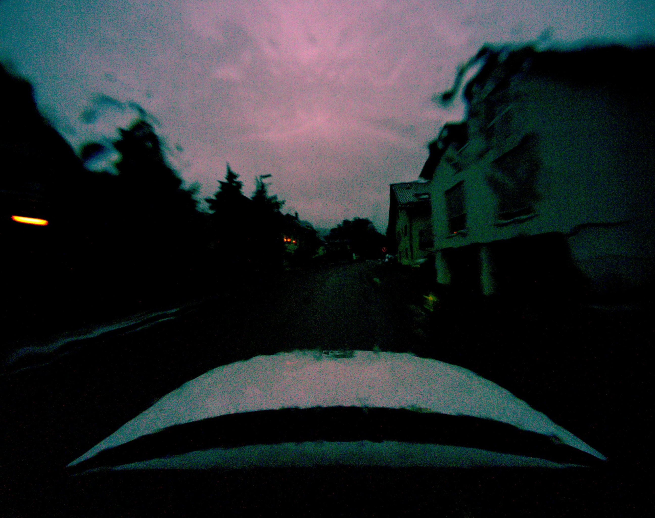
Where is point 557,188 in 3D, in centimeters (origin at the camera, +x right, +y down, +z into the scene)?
(595, -180, 646)

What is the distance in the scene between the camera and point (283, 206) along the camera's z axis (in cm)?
2363

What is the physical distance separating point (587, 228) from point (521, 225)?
6.22 feet

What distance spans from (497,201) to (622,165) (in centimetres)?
356

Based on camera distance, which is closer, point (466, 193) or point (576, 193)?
point (576, 193)

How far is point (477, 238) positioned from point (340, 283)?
25.2 feet

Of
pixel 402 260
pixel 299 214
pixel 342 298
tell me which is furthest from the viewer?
pixel 299 214

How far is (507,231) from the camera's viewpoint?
8309mm

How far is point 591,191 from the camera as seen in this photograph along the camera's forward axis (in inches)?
222

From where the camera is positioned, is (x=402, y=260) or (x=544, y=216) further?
(x=402, y=260)

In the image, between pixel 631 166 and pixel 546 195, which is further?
pixel 546 195

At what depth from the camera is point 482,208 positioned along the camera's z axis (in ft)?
31.4

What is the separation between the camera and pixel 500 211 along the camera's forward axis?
875 centimetres

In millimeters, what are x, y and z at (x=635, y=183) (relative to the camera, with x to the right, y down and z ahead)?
(6484, -1559, 5231)

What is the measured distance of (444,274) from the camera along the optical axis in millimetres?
13054

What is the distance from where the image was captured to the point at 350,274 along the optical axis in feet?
71.7

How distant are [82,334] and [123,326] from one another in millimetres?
776

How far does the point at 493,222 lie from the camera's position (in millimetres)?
8957

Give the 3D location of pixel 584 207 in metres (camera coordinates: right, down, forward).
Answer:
(5.99, -1.17, 5.82)

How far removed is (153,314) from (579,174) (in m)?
11.4

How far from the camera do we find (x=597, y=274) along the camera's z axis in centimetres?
565

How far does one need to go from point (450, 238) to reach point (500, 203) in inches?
139

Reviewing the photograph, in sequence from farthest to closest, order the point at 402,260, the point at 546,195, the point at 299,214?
the point at 299,214 → the point at 402,260 → the point at 546,195
